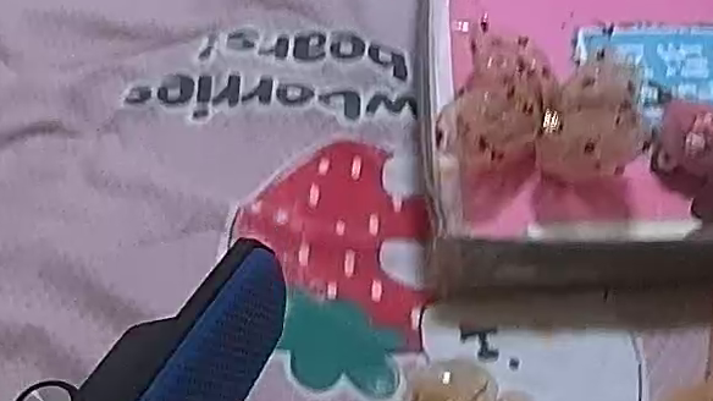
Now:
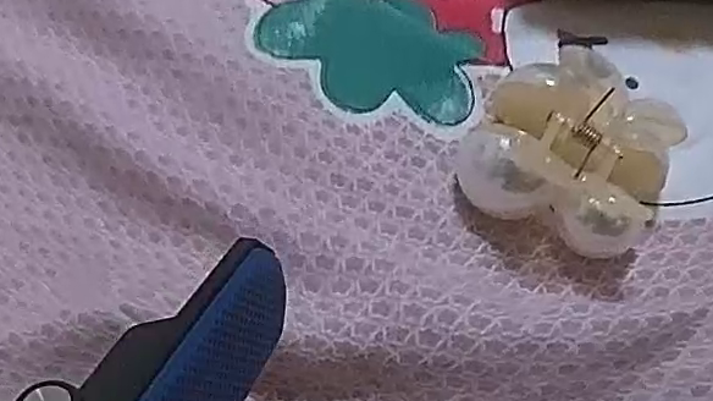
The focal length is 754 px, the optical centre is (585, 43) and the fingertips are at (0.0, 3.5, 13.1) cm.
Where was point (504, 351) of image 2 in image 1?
out of view
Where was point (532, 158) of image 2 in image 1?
out of view
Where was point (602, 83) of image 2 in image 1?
[480, 379]
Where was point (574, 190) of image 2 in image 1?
out of view
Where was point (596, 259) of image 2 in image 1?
out of view
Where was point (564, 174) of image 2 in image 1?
out of view
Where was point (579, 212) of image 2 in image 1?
out of view
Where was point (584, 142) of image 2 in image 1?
out of view
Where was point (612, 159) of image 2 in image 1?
out of view
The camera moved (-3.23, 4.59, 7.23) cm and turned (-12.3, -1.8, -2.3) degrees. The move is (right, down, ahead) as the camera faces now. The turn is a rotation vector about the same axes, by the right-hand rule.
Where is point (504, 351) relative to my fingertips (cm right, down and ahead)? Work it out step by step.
Same point in image 1: out of view, so can't triangulate
Estimated depth ≈ 14.0 cm
Right of the camera ≈ -1.6 cm
Down from the camera ≈ 6.1 cm
From the fingertips = (right, down, depth) - fingertips = (-1.6, 6.1, 14.0) - (0.0, 3.5, 13.1) = (-1.6, 2.6, 0.9) cm
Between the fingers? no
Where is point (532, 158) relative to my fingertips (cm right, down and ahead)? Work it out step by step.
Same point in image 1: out of view, so can't triangulate
Estimated depth ≈ 15.5 cm
Right of the camera = (x - centre x) · depth / focal length = (532 - 585) · 15.5 / 754 = -1.1 cm
Down from the camera = (y - centre y) · depth / focal length = (158 - 43) · 15.5 / 754 = 2.4 cm
From the fingertips = (right, down, depth) - fingertips = (-1.1, 2.4, 15.5) - (0.0, 3.5, 13.1) = (-1.1, -1.1, 2.4) cm
Between the fingers? no
